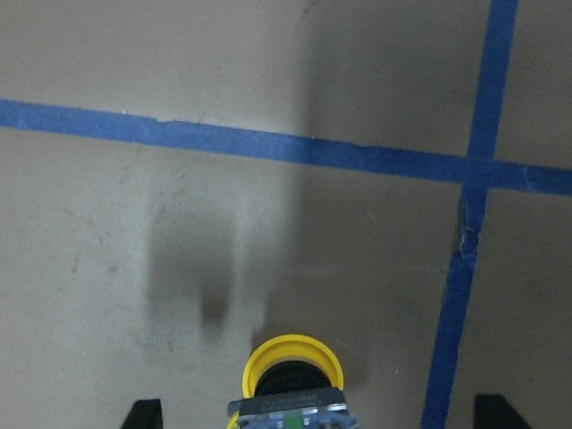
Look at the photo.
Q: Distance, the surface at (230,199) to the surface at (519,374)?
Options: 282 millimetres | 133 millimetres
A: 133 millimetres
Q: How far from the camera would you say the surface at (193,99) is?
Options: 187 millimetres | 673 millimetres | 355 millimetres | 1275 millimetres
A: 187 millimetres
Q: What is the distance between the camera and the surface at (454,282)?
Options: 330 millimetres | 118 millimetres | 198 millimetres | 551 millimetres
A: 198 millimetres
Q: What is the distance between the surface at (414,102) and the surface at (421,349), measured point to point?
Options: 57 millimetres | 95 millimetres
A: 95 millimetres
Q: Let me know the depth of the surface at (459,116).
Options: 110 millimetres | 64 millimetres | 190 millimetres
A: 190 millimetres
